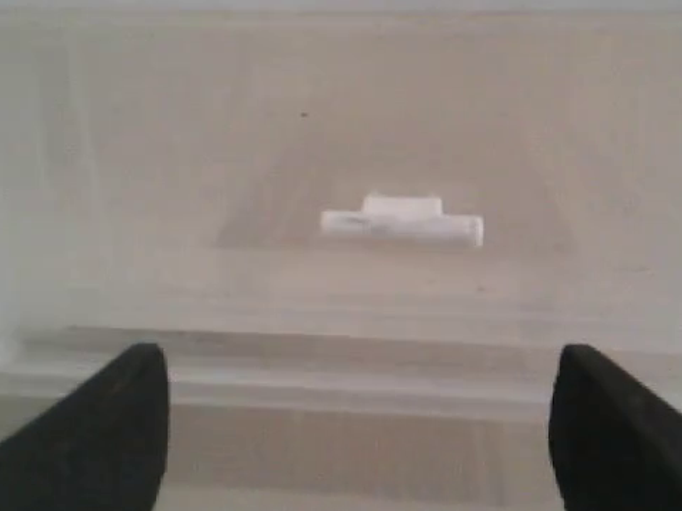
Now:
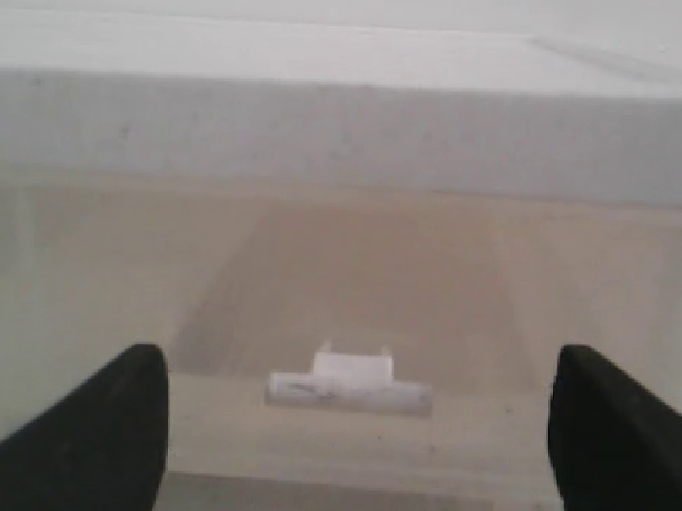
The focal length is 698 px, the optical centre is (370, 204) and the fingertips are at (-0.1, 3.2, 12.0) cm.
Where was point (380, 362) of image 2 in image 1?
[429, 201]
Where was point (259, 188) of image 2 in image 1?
[308, 22]
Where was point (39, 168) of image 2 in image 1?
[90, 11]
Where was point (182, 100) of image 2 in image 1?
out of view
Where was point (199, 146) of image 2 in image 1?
out of view
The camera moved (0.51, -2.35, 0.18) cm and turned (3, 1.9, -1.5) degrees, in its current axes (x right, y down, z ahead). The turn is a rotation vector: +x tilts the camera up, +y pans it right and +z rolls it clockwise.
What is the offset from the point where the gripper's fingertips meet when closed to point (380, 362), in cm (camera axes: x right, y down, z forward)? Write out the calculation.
In image 1: (429, 201)
Lens distortion: small
Corrected for the turn = (429, 201) rotated by (-3, -1.9, 1.5) degrees = (405, 239)
Parallax in y = 239 - 362 = -123 px
Pixels from centre = 239 - 204 = 35 px
Depth = (focal length × move down - pixels from centre × move ahead) / parallax = (698 × (-2.35) - 35 × 0.18) / (-123) = (-1640.3 - 6.3) / (-123) = -1646.6 / (-123) = 13.4 cm
Right of the camera = (x - centre x) × depth / focal length = (380 - 370) × 13.4 / 698 = 0.2 cm
Down from the camera = (y - centre y) × depth / focal length = (362 - 204) × 13.4 / 698 = 3.0 cm
From the fingertips = (right, down, depth) - fingertips = (0.2, 3.0, 13.4) - (-0.1, 3.2, 12.0) = (0.3, -0.2, 1.4) cm
Between the fingers? maybe
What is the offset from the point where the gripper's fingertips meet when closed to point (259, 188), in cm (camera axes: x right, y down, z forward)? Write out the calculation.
In image 1: (308, 22)
Lens distortion: small
Corrected for the turn = (308, 22) rotated by (-3, -1.9, 1.5) degrees = (290, 58)
Parallax in y = 58 - 188 = -130 px
Pixels from centre = 58 - 204 = -146 px
Depth = (focal length × move down - pixels from centre × move ahead) / parallax = (698 × (-2.35) - (-146) × 0.18) / (-130) = (-1640.3 - (-26.28)) / (-130) = -1614.02 / (-130) = 12.4 cm
Right of the camera = (x - centre x) × depth / focal length = (259 - 370) × 12.4 / 698 = -2.0 cm
Down from the camera = (y - centre y) × depth / focal length = (188 - 204) × 12.4 / 698 = -0.3 cm
From the fingertips = (right, down, depth) - fingertips = (-2.0, -0.3, 12.4) - (-0.1, 3.2, 12.0) = (-1.9, -3.5, 0.4) cm
Between the fingers? no
